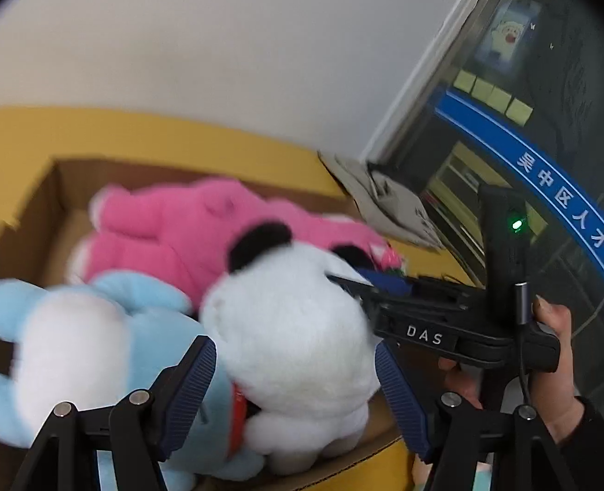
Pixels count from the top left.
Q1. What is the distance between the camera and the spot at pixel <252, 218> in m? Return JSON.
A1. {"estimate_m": 0.262}

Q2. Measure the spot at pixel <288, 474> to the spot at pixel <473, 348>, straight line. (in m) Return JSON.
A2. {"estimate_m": 0.176}

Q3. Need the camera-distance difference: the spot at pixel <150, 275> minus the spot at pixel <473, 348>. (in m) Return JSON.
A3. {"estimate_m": 0.094}

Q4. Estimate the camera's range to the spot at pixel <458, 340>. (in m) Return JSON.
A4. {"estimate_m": 0.134}

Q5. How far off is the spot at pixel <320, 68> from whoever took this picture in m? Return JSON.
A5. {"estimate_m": 0.715}

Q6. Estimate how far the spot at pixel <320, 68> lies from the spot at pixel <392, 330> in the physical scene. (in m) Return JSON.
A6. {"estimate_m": 0.797}

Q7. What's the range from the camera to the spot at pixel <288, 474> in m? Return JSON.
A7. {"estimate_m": 0.178}

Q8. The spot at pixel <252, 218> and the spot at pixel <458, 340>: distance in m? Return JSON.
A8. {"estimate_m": 0.200}

